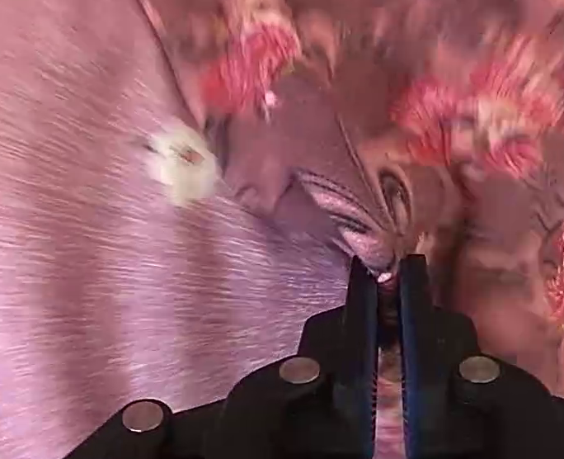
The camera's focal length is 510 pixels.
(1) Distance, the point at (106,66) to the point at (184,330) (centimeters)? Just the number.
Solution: 8.6
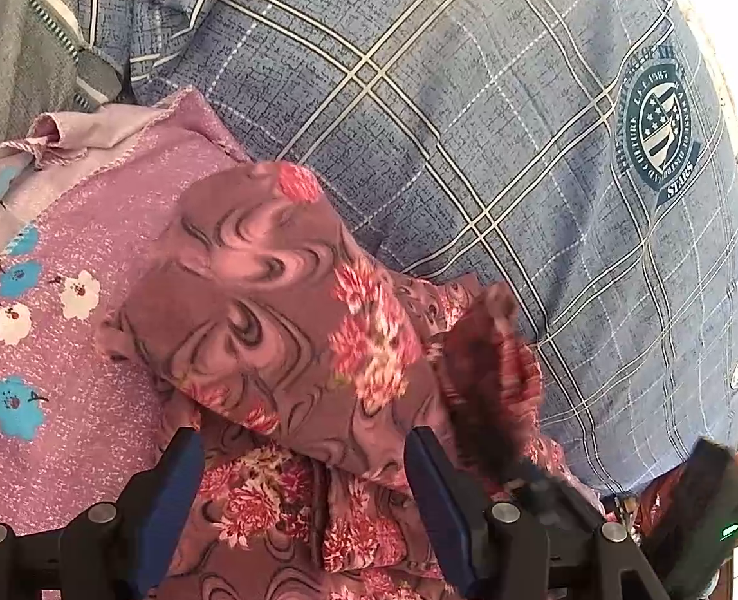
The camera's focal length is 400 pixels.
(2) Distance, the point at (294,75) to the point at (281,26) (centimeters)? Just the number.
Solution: 3.5
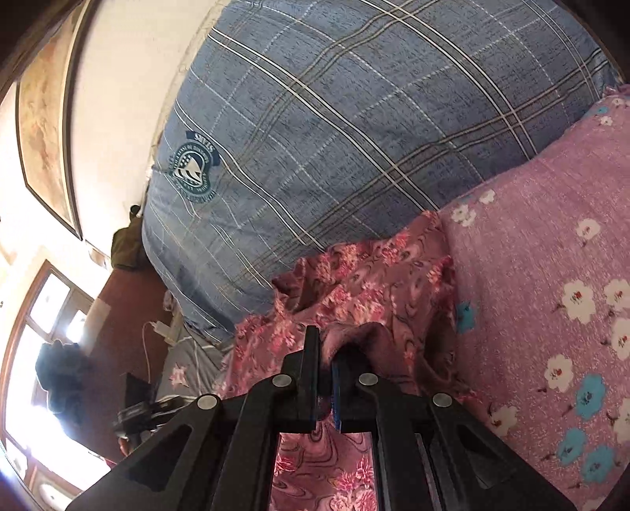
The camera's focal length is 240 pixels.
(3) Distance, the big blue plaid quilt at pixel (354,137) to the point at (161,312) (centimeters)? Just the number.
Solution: 87.4
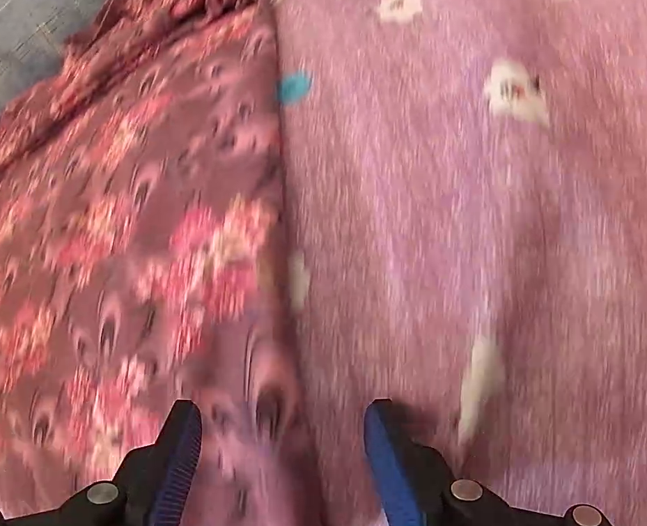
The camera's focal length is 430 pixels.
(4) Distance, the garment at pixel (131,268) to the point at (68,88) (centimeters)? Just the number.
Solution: 22.4
